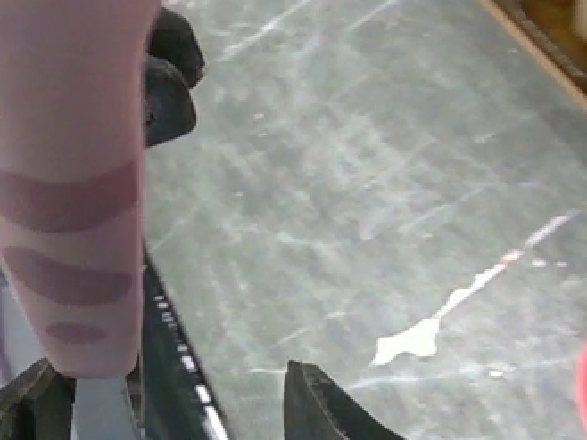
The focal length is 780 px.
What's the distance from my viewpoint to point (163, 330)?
0.469 m

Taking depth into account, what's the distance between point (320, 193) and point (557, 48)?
0.152 m

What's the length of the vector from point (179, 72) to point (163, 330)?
0.356 m

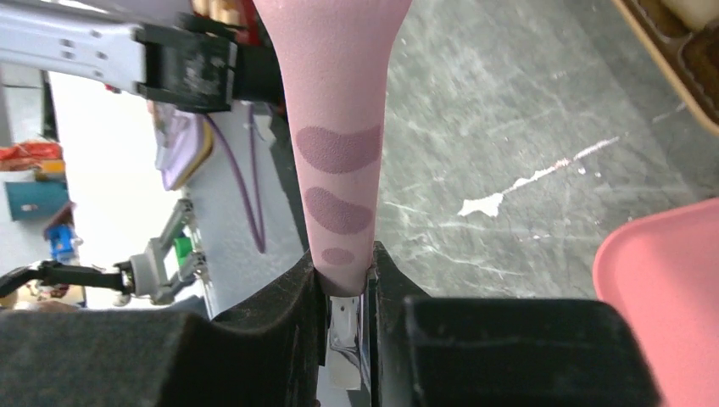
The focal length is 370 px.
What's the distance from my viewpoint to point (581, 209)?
0.216 m

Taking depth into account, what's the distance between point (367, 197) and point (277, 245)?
0.440 m

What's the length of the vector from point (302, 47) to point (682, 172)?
0.205 m

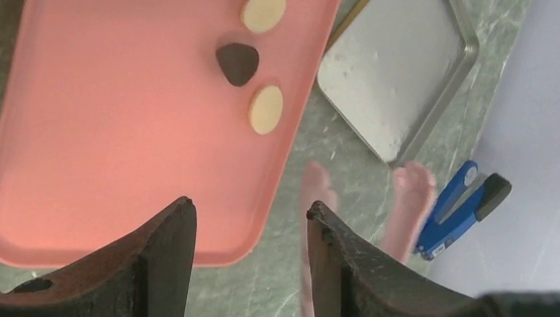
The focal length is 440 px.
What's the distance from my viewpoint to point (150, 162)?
0.325 m

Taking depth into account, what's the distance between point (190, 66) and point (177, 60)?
0.011 m

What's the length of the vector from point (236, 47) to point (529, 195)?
0.478 m

